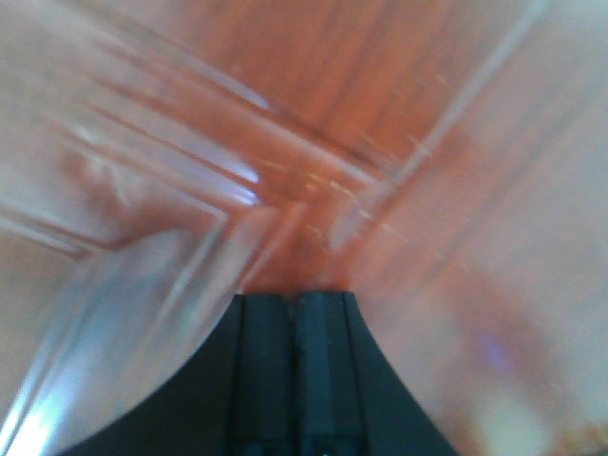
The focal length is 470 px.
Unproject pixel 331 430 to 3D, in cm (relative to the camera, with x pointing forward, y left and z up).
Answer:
(7.3, -0.6, -3.5)

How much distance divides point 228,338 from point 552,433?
0.410ft

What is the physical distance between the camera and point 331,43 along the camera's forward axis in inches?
4.00

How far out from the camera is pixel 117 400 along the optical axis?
142mm

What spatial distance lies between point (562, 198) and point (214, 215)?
0.088 metres

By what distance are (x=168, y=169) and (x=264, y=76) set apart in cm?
3.9

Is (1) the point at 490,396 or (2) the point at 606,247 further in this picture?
(1) the point at 490,396

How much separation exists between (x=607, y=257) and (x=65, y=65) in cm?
14.1

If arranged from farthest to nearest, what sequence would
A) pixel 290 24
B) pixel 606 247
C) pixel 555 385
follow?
pixel 555 385 > pixel 606 247 > pixel 290 24

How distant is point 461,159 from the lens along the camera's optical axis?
0.119 meters

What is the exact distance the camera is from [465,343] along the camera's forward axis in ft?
0.468

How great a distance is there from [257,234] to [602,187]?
0.303 ft

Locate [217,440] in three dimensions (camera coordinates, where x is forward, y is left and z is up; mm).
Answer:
(64, 10, -31)

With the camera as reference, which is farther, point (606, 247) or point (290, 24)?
point (606, 247)

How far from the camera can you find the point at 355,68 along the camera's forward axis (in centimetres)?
10.4

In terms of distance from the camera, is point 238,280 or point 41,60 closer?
point 41,60

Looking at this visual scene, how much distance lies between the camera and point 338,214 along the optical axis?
126 millimetres

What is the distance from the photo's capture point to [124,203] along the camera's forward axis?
12.0 centimetres

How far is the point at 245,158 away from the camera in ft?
0.406

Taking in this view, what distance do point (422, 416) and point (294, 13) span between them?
7.7cm

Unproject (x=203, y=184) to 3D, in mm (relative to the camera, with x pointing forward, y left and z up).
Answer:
(125, 24, 6)

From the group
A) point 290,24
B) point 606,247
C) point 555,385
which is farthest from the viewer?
point 555,385

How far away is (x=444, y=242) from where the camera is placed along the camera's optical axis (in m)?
0.130
